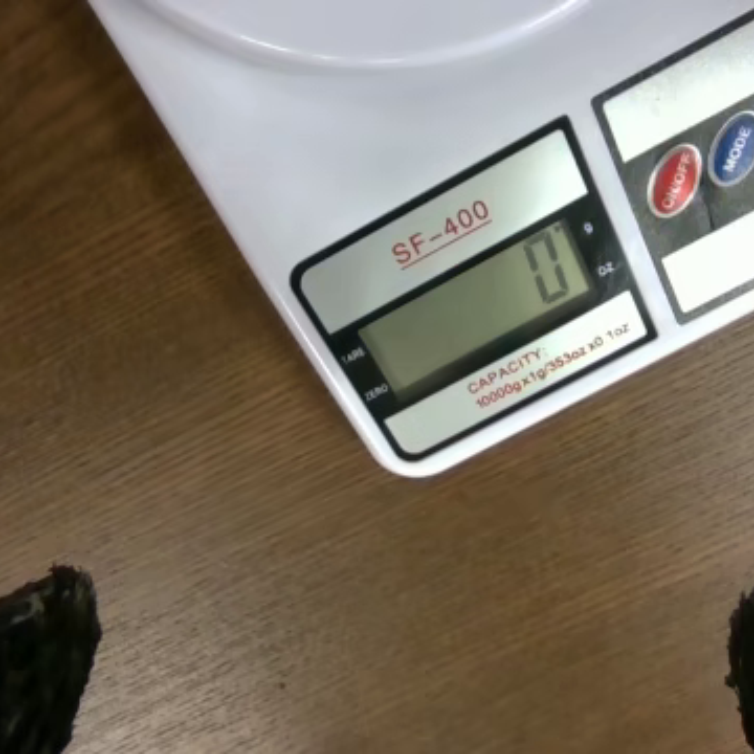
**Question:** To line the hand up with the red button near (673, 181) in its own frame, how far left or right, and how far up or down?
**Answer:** Right: 5.5 cm, up: 4.6 cm

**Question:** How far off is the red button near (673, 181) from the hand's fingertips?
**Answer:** About 10.8 cm

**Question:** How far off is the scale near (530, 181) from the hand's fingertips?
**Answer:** About 9.4 cm

